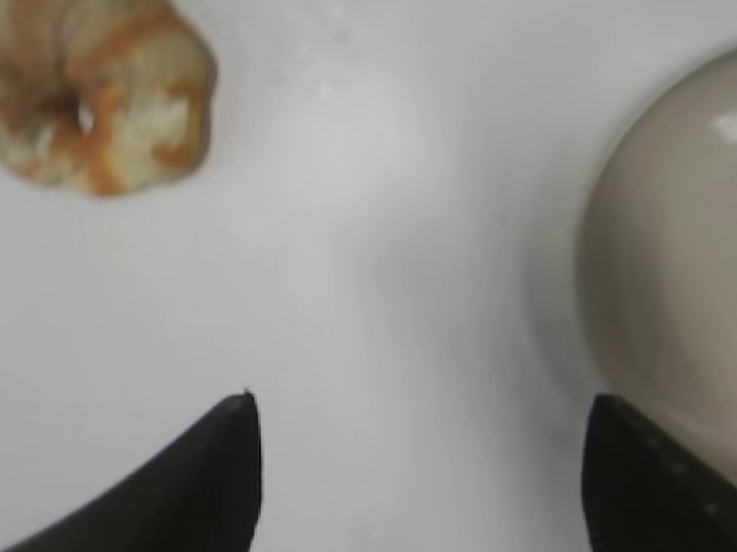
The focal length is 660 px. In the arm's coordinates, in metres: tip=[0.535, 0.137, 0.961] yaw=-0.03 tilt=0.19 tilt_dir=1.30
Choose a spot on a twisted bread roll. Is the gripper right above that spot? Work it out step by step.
Twisted bread roll: pixel (71, 38)
Where the gripper would land: (395, 257)
Gap right in the image: about -0.130 m
Gap up in the image: about 0.093 m
Image right, in the arm's axes = (cos(yaw), sin(yaw)) = (cos(-0.03), sin(-0.03)) = (1.000, -0.030)
Image up, in the arm's axes = (-sin(yaw), cos(yaw)) = (0.030, 1.000)
Move = gap right * image right + gap up * image up = -0.130 * (1.000, -0.030) + 0.093 * (0.030, 1.000) = (-0.127, 0.097) m
Target = tip + move = (0.535, 0.137) + (-0.127, 0.097) = (0.408, 0.234) m
Length of the move = sqrt((-0.127)^2 + 0.097^2) = 0.160 m
Lined up (within 0.02 m)? 0.160 >= 0.02, so no
